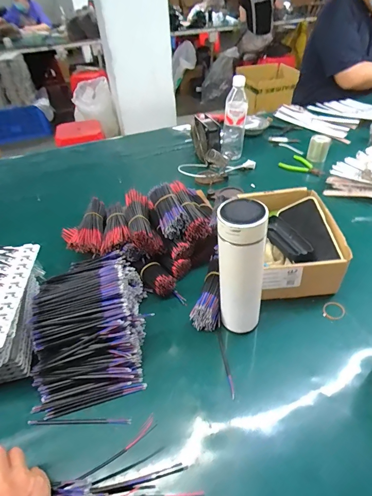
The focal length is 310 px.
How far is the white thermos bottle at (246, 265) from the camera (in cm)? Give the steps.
Opposite edges: (242, 197), (242, 333)
Physical size ≈ 20.2 cm
Apparent size = 333 − 197 = 136 px
Distance from the camera = focal length × physical size / apparent size = 310 × 20.2 / 136 = 46.0 cm
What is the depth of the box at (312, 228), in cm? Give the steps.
Opposite edges: (239, 195), (337, 291)
Physical size ≈ 26.6 cm
Apparent size = √((337 − 239)² + (291 − 195)²) = 137 px
Distance from the camera = focal length × physical size / apparent size = 310 × 26.6 / 137 = 60.2 cm
